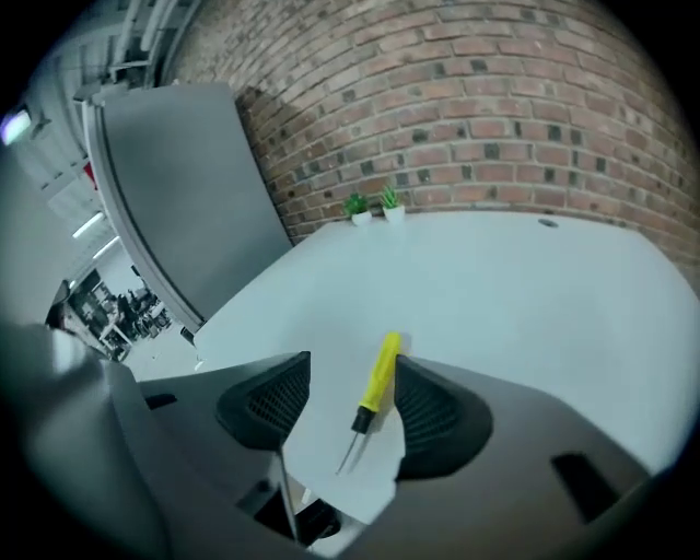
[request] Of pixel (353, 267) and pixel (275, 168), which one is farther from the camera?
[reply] pixel (275, 168)
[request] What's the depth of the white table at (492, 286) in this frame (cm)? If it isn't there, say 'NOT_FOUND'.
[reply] 19.3 centimeters
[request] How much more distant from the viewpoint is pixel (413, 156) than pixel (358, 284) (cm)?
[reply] 10.6 centimeters
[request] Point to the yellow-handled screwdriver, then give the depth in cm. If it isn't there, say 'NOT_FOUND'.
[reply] (380, 384), 13.0 centimeters
